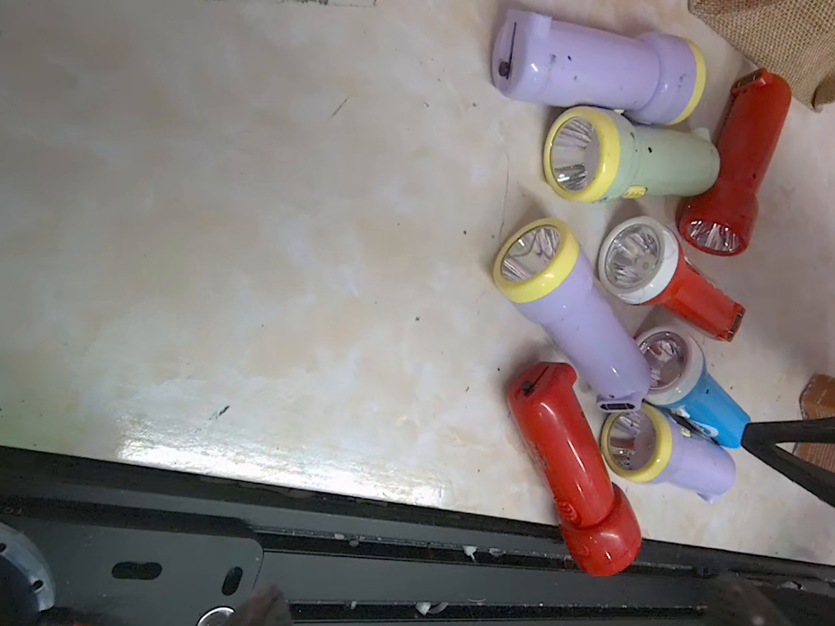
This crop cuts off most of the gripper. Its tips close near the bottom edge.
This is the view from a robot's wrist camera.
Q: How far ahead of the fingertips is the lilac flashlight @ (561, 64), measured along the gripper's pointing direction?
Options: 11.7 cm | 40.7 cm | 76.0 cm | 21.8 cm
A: 21.8 cm
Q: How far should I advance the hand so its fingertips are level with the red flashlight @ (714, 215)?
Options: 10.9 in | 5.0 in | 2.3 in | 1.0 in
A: 10.9 in
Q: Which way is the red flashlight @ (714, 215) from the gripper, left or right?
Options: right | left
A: right
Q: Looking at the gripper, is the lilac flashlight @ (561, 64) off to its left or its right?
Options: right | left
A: right
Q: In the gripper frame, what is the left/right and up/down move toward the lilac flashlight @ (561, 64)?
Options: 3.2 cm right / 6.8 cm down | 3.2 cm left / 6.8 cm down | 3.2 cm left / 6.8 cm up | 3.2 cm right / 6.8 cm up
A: 3.2 cm right / 6.8 cm up
